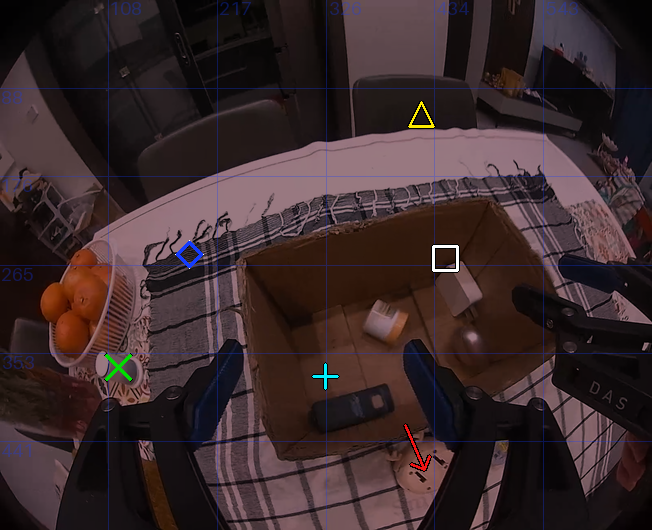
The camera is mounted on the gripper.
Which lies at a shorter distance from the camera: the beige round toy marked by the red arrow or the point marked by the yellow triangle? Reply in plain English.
When the beige round toy marked by the red arrow and the point marked by the yellow triangle are compared by distance to the camera, the closer is the beige round toy marked by the red arrow.
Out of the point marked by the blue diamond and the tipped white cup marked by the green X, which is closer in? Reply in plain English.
Of the two, the point marked by the blue diamond and the tipped white cup marked by the green X, the one nearest the camera is the tipped white cup marked by the green X.
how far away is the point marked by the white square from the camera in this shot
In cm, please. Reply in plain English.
From the lens, the point marked by the white square is about 26.3 cm away.
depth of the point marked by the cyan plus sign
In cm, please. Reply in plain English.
By my estimate, the point marked by the cyan plus sign is 26.6 cm from the camera.
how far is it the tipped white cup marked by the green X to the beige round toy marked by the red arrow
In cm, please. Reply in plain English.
The direct distance between the tipped white cup marked by the green X and the beige round toy marked by the red arrow works out to 40.5 cm.
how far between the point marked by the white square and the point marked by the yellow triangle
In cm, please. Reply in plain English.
The distance of the point marked by the white square from the point marked by the yellow triangle is about 46.6 cm.
